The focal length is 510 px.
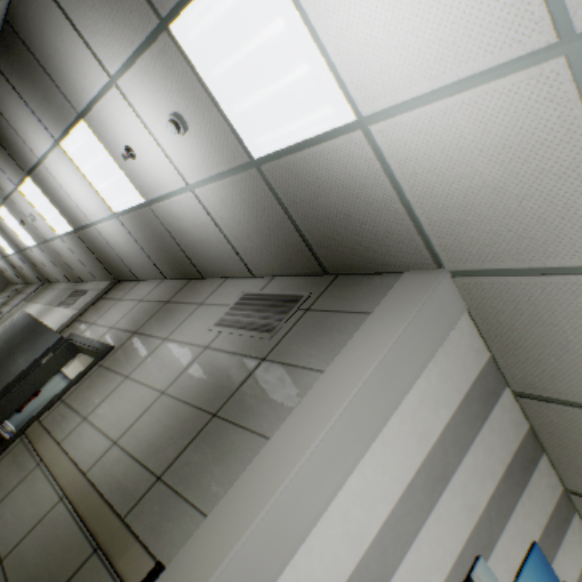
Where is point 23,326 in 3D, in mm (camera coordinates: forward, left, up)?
(7129, 3906, -517)

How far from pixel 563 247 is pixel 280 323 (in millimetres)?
1836

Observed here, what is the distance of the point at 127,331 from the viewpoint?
18.1ft

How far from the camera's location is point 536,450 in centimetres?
363

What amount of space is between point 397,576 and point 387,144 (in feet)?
7.48

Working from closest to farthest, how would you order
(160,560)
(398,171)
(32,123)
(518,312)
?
(160,560) < (398,171) < (518,312) < (32,123)

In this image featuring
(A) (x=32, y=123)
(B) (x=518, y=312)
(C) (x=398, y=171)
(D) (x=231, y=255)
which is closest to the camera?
(C) (x=398, y=171)

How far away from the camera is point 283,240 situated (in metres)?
3.88

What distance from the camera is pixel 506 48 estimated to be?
77.6 inches

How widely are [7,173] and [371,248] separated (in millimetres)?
6768

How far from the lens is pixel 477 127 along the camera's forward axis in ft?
7.43

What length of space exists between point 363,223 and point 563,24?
1.51 m

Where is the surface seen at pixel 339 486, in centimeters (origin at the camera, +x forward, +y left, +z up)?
(252, -23, -95)

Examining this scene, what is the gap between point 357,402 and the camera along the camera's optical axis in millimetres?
2591

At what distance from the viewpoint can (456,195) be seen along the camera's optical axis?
259cm

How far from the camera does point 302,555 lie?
2.43 metres

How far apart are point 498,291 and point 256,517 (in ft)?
5.65

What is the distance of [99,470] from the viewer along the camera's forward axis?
3.39m

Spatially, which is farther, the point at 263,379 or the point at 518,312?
the point at 263,379

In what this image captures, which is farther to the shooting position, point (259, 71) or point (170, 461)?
point (170, 461)

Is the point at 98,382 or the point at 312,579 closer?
the point at 312,579

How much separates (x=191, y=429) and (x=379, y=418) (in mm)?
1210

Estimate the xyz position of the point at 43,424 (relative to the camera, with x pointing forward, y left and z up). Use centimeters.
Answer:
(466, 234, -126)
